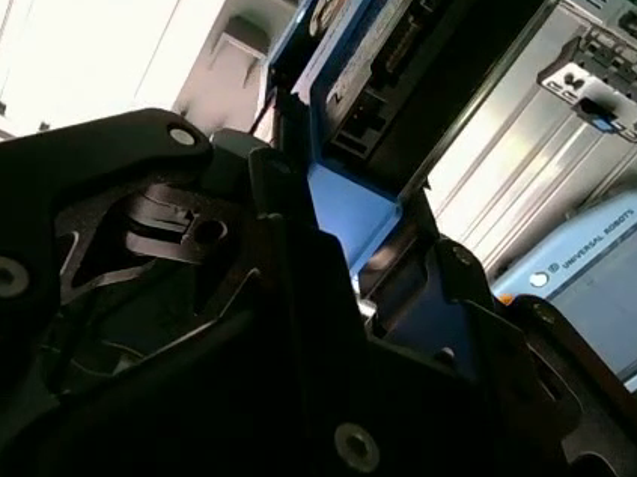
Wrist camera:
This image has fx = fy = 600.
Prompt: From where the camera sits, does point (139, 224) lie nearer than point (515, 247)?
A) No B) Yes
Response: B

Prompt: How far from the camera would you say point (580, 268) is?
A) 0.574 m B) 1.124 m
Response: A

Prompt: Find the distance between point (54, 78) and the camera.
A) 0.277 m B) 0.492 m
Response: B

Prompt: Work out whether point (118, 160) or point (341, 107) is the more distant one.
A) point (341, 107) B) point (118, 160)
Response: A

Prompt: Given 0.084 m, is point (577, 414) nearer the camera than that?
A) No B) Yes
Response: A

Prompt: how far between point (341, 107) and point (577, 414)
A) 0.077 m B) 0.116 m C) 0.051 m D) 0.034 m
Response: A

